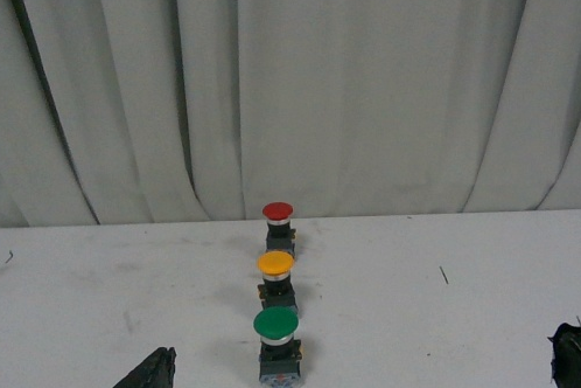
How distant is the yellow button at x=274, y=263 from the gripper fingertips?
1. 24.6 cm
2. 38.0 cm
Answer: 2. 38.0 cm
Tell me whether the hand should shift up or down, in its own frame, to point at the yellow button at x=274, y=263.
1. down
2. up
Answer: 1. down
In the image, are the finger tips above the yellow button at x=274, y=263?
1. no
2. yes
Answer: 1. no
